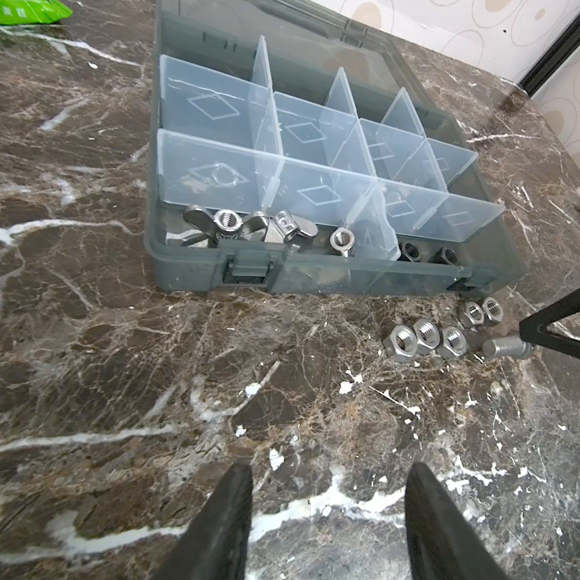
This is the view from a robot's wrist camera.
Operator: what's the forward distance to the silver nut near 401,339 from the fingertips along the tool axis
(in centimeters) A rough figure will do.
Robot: 16 cm
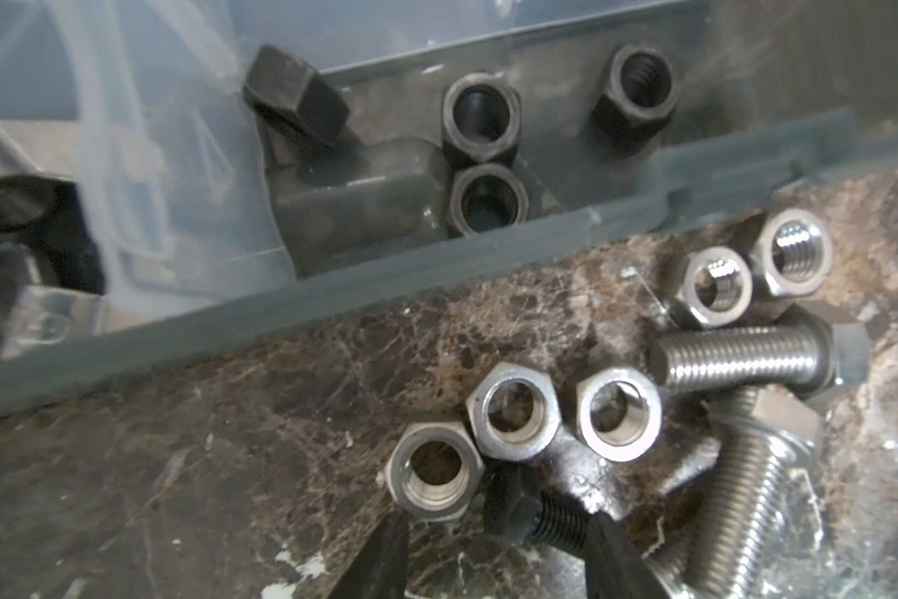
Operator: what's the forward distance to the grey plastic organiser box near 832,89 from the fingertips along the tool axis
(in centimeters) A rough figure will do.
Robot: 4 cm
